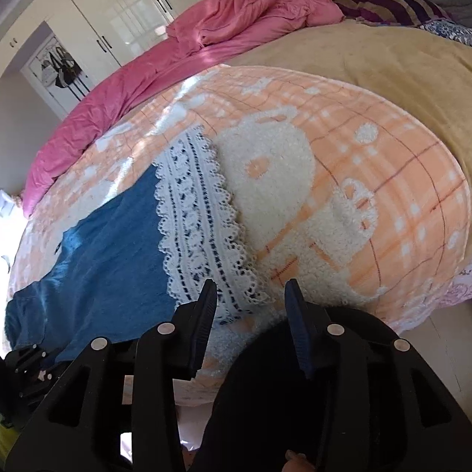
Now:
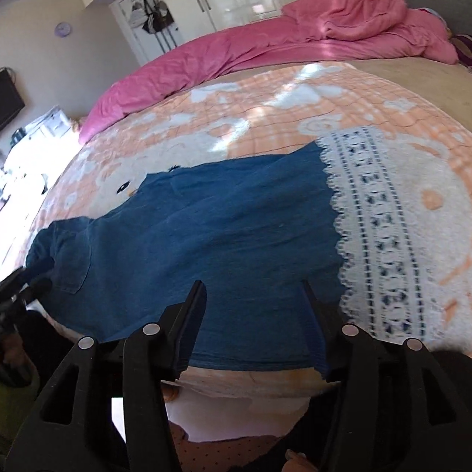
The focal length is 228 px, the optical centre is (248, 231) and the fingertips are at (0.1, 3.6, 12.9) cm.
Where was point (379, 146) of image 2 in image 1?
[198, 144]
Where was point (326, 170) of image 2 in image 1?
[157, 185]
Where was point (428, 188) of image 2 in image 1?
[255, 158]
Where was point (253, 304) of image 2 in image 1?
[124, 307]
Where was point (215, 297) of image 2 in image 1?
[105, 309]
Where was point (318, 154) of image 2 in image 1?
[154, 173]
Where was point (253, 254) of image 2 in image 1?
[119, 271]
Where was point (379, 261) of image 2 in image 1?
[188, 246]
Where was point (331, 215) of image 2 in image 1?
[157, 221]
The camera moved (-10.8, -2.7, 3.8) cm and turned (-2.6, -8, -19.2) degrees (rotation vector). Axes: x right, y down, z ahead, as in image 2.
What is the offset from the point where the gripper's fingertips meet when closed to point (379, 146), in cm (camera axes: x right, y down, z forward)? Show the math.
Match in image 1: (198, 144)
Lens distortion: too large to triangulate
Estimated depth ≈ 17.2 cm
Right of the camera ≈ 11.9 cm
Down from the camera ≈ -7.7 cm
Offset = (right, down, depth) − fingertips = (11.9, -7.7, 17.2) − (0.1, 3.6, 12.9) = (11.8, -11.3, 4.3) cm
Would the fingertips close on that exact spot? no
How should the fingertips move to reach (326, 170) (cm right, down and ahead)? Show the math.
Match in image 1: (157, 185)
Lens distortion: too large to triangulate
Estimated depth ≈ 18.4 cm
Right of the camera ≈ 6.7 cm
Down from the camera ≈ -5.3 cm
Offset = (right, down, depth) − fingertips = (6.7, -5.3, 18.4) − (0.1, 3.6, 12.9) = (6.6, -8.9, 5.5) cm
Would the fingertips close on that exact spot? no
